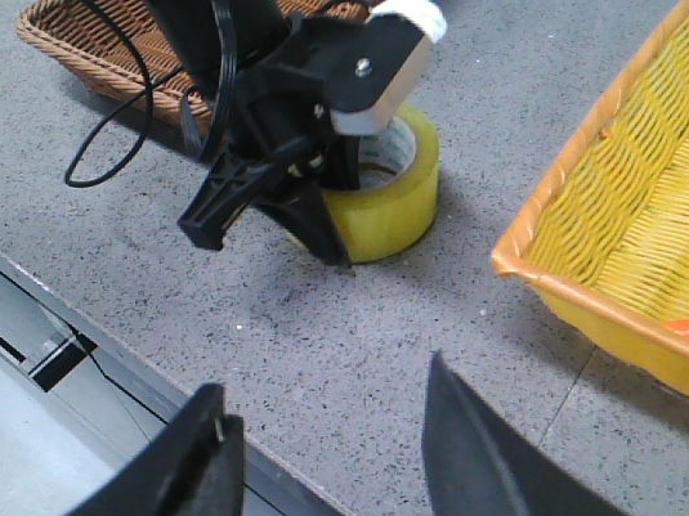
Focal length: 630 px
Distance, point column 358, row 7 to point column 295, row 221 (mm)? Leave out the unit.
224
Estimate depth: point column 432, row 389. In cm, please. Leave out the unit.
10.6
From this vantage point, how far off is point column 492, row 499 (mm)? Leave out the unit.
77
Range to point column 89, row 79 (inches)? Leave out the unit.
19.7
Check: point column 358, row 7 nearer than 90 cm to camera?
Yes.
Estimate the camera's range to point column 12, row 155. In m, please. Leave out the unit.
0.502
